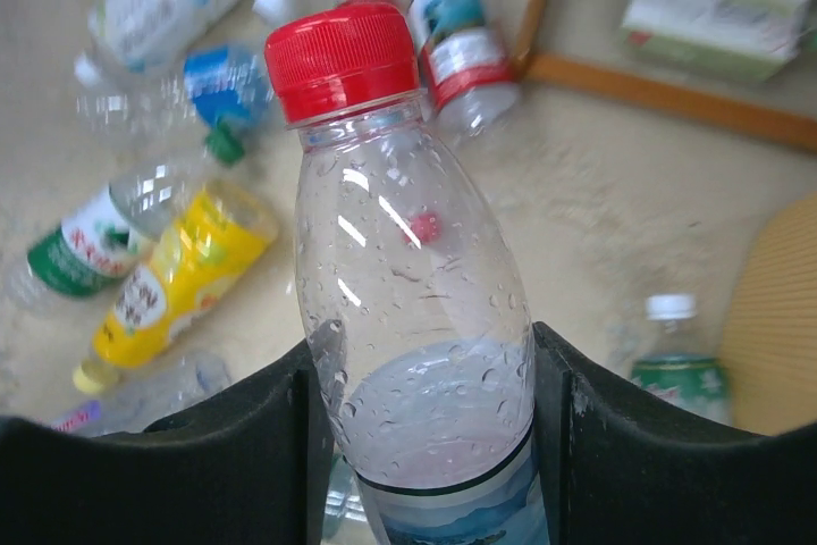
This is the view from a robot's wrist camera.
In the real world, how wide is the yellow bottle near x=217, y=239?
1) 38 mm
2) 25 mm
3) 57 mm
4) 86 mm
3)
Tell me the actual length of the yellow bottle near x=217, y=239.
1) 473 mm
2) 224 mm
2)
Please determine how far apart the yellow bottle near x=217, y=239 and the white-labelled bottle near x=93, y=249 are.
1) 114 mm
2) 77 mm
1)
